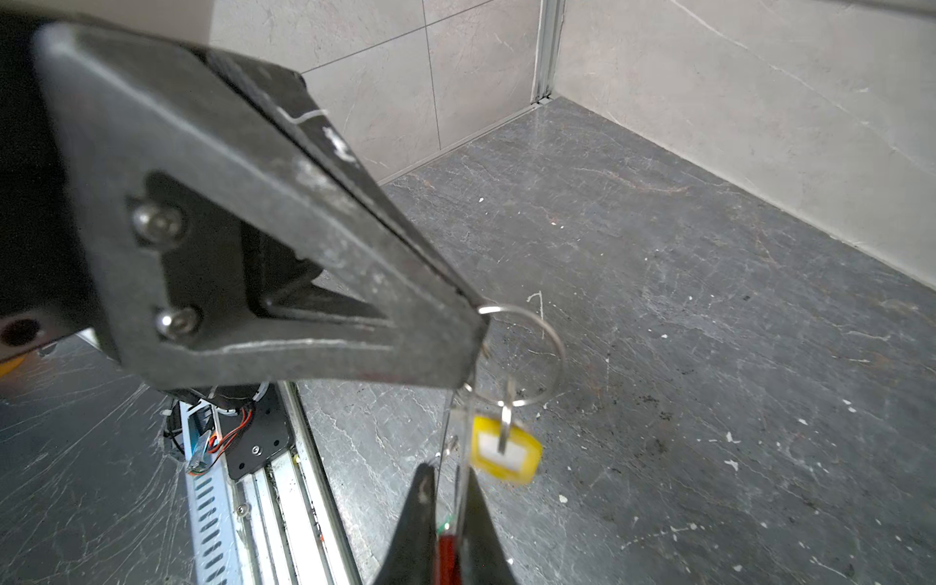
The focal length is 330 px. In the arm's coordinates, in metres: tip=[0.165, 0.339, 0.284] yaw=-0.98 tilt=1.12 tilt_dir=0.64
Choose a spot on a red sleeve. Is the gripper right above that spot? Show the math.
Red sleeve: pixel (448, 557)
Going straight down, the gripper lands at: (442, 480)
Error right in the picture ≈ 0.004 m
Error up in the picture ≈ -0.017 m
Picture right, in the arm's axes = (cos(yaw), sin(yaw)) = (cos(-0.98), sin(-0.98)) = (0.557, -0.830)
Picture up, in the arm's axes = (-sin(yaw), cos(yaw)) = (0.830, 0.557)
Move = error right × picture right + error up × picture up = 0.004 × (0.557, -0.830) + (-0.017) × (0.830, 0.557) = (-0.012, -0.013) m
Goal = tip + move = (0.165, 0.339) + (-0.012, -0.013) = (0.153, 0.326) m
Distance to move = √((-0.012)² + (-0.013)²) = 0.018 m
Lined up (within 0.02 m)? 0.018 < 0.02, so yes
